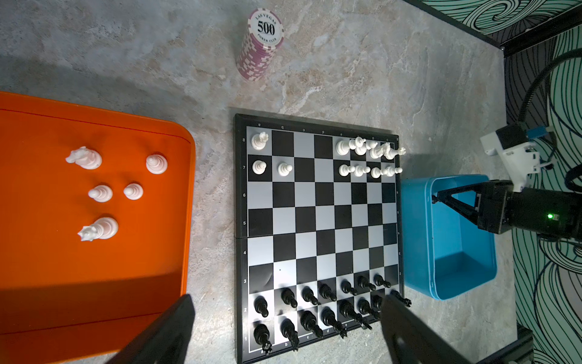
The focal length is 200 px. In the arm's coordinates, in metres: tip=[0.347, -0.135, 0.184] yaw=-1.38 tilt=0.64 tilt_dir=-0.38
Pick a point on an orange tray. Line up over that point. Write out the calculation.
Orange tray: at (47, 267)
Spot straight below the gripper: (231, 240)
Error right in the picture ≈ -0.167 m
Error up in the picture ≈ -0.011 m
Picture right, in the arm's axes = (cos(yaw), sin(yaw)) = (cos(-1.38), sin(-1.38)) = (0.190, -0.982)
Picture up, in the arm's axes = (-sin(yaw), cos(yaw)) = (0.982, 0.190)
Move = error right * picture right + error up * picture up = -0.167 * (0.190, -0.982) + (-0.011) * (0.982, 0.190) = (-0.043, 0.162) m
New position = tip + move = (0.347, -0.135) + (-0.043, 0.162) = (0.304, 0.027) m
Distance to move = sqrt((-0.043)^2 + 0.162^2) = 0.168 m
Already lined up (within 0.02 m)? 0.168 >= 0.02, so no
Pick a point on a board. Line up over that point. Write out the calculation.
Board: at (317, 220)
Spot straight below the gripper: (231, 240)
Error right in the picture ≈ 0.115 m
Error up in the picture ≈ 0.020 m
Picture right, in the arm's axes = (cos(yaw), sin(yaw)) = (cos(-1.38), sin(-1.38)) = (0.190, -0.982)
Picture up, in the arm's axes = (-sin(yaw), cos(yaw)) = (0.982, 0.190)
Move = error right * picture right + error up * picture up = 0.115 * (0.190, -0.982) + 0.020 * (0.982, 0.190) = (0.041, -0.109) m
New position = tip + move = (0.347, -0.135) + (0.041, -0.109) = (0.388, -0.244) m
Distance to move = sqrt(0.041^2 + (-0.109)^2) = 0.116 m
Already lined up (within 0.02 m)? 0.116 >= 0.02, so no
